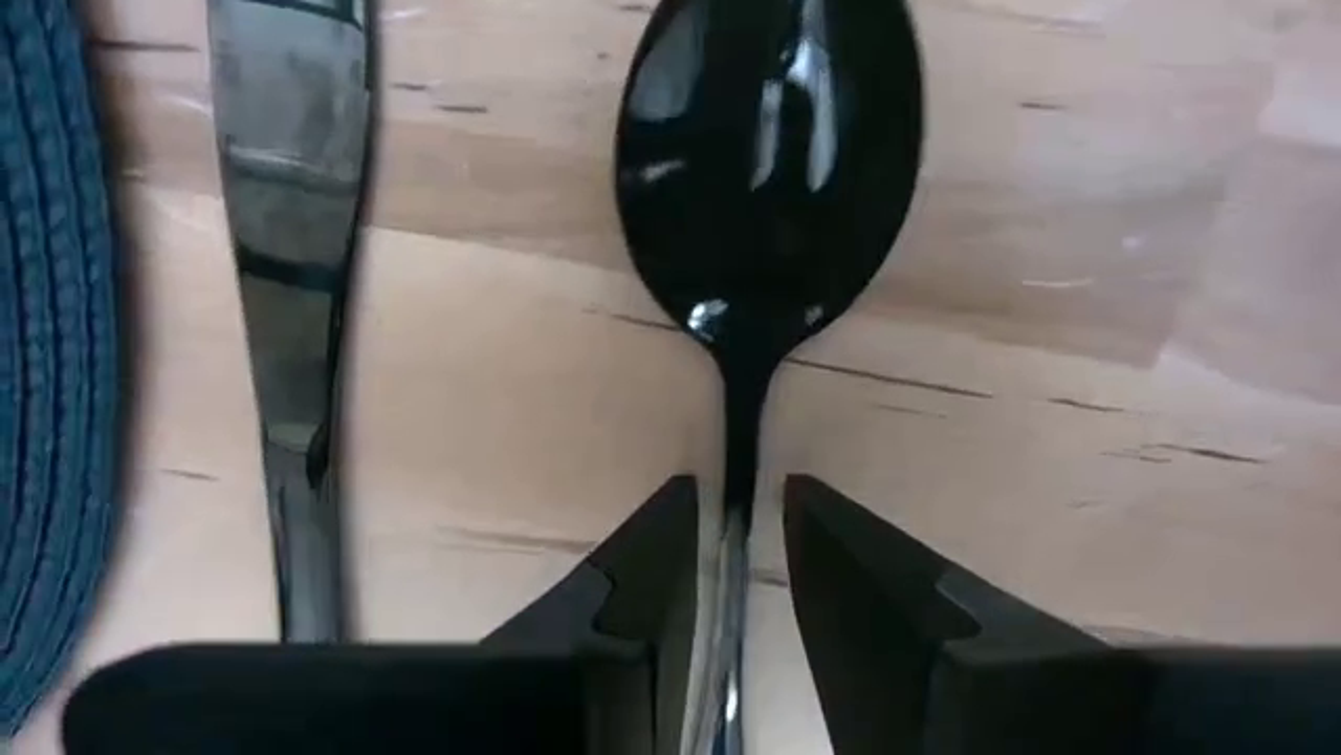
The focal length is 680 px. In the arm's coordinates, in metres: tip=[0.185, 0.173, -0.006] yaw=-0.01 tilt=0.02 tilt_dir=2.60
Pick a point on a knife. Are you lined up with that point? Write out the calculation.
Knife: at (296, 252)
Spot straight below the gripper: (739, 494)
Offset right in the picture ≈ -0.065 m
Offset up in the picture ≈ 0.038 m
Picture right, in the arm's axes = (cos(yaw), sin(yaw)) = (cos(-0.01), sin(-0.01)) = (1.000, -0.010)
Picture up, in the arm's axes = (-sin(yaw), cos(yaw)) = (0.010, 1.000)
Move = offset right × picture right + offset up × picture up = -0.065 × (1.000, -0.010) + 0.038 × (0.010, 1.000) = (-0.065, 0.039) m
New position = tip + move = (0.185, 0.173) + (-0.065, 0.039) = (0.120, 0.212) m
Length of the move = √((-0.065)² + 0.039²) = 0.076 m
Lined up (within 0.02 m)? 0.076 ≥ 0.02, so no
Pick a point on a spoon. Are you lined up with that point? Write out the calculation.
Spoon: at (765, 191)
Spot straight below the gripper: (739, 494)
Offset right in the picture ≈ 0.002 m
Offset up in the picture ≈ 0.047 m
Picture right, in the arm's axes = (cos(yaw), sin(yaw)) = (cos(-0.01), sin(-0.01)) = (1.000, -0.010)
Picture up, in the arm's axes = (-sin(yaw), cos(yaw)) = (0.010, 1.000)
Move = offset right × picture right + offset up × picture up = 0.002 × (1.000, -0.010) + 0.047 × (0.010, 1.000) = (0.002, 0.047) m
New position = tip + move = (0.185, 0.173) + (0.002, 0.047) = (0.187, 0.220) m
Length of the move = √(0.002² + 0.047²) = 0.047 m
Lined up (within 0.02 m)? 0.047 ≥ 0.02, so no
